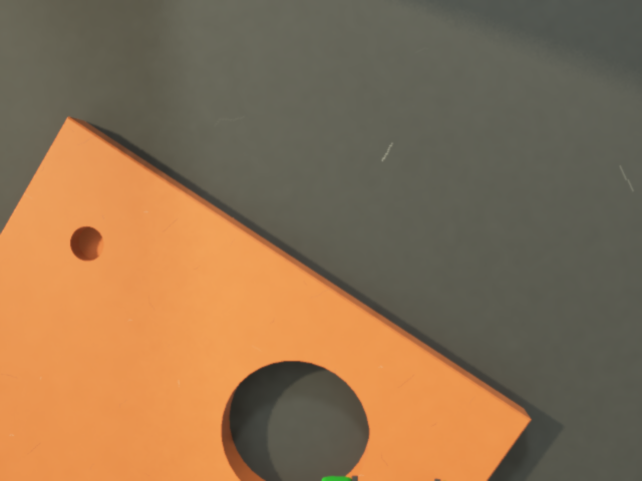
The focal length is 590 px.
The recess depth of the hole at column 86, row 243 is 0.5 cm.
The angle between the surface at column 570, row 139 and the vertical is 90 degrees.
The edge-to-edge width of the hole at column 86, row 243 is 1.0 cm.
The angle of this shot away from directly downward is 7 degrees.
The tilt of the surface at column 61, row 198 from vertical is 90 degrees.
